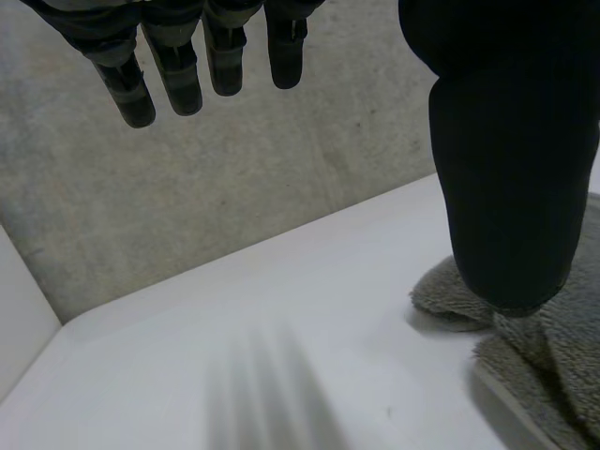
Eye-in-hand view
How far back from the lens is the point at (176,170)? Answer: ~67.7 cm
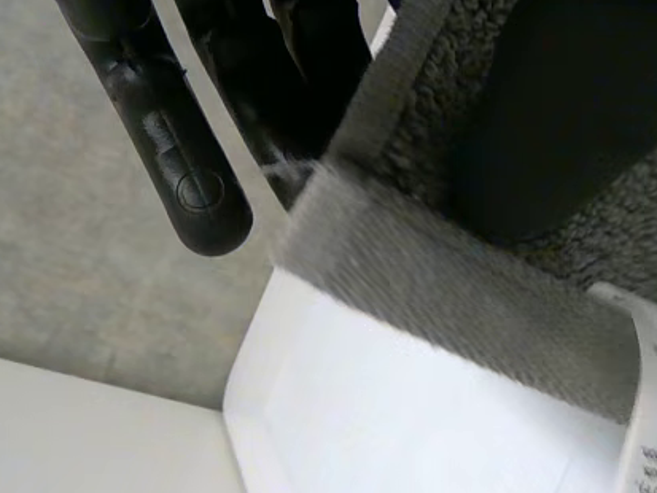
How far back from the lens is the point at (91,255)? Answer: ~72.2 cm
